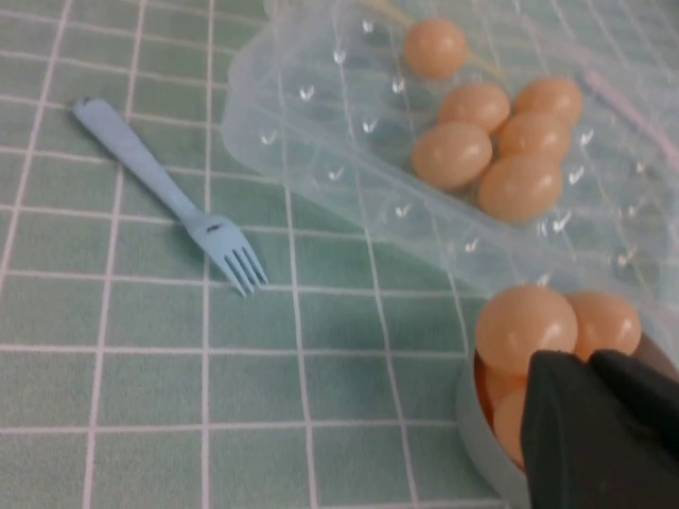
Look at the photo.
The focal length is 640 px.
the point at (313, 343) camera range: 0.327 m
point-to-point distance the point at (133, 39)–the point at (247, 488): 0.297 m
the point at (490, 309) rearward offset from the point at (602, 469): 0.219 m
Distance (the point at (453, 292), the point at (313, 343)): 0.091 m
